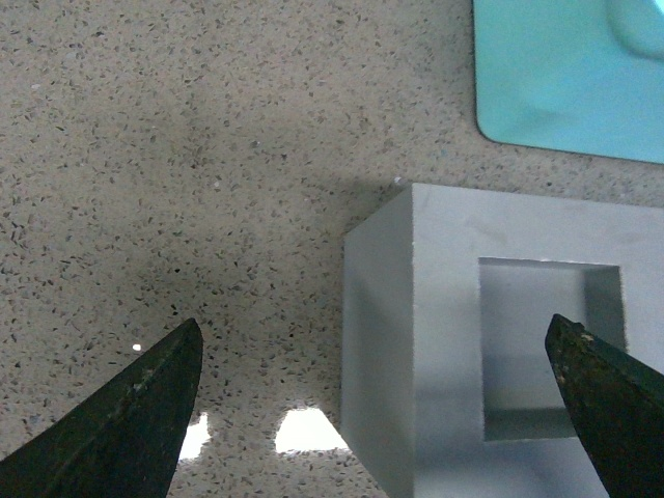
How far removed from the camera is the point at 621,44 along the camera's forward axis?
12.9 centimetres

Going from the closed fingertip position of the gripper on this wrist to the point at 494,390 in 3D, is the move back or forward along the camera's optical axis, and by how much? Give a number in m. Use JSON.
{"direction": "forward", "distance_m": 0.021}

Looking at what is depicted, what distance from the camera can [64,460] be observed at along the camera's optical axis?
6.0 centimetres

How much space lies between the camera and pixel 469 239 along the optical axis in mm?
115

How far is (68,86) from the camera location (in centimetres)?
17.6

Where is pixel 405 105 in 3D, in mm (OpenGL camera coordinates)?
(37, 77, -210)

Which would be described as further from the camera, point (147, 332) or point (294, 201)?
point (294, 201)

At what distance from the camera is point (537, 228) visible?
4.76 inches

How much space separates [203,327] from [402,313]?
3.67 inches

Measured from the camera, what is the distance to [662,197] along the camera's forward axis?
24.0 centimetres

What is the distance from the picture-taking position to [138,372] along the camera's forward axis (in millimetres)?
79

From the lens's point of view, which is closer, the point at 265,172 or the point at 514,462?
the point at 514,462

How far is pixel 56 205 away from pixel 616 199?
281 millimetres

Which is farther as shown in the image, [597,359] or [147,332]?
[147,332]

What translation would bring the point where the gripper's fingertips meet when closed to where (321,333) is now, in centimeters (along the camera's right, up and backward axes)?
(-1.5, -1.6, -8.2)

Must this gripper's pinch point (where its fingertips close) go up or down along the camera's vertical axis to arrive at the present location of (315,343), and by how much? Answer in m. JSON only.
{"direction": "down", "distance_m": 0.020}

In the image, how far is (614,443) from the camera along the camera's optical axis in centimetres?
8.0

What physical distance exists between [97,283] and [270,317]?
0.234 feet

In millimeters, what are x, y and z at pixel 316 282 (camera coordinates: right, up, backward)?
(-7, -12, -186)

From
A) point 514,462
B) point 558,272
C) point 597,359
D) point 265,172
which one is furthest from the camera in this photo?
point 265,172

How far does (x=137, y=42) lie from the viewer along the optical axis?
18.5 cm

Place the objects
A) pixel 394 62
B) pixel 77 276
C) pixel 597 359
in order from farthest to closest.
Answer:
1. pixel 394 62
2. pixel 77 276
3. pixel 597 359

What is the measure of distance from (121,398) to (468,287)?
3.39 inches

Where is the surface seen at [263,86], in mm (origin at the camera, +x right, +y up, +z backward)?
(-32, 80, -195)

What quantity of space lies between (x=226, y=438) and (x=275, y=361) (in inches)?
1.42

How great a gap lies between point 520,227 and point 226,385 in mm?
127

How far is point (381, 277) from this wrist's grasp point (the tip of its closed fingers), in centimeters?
3.6
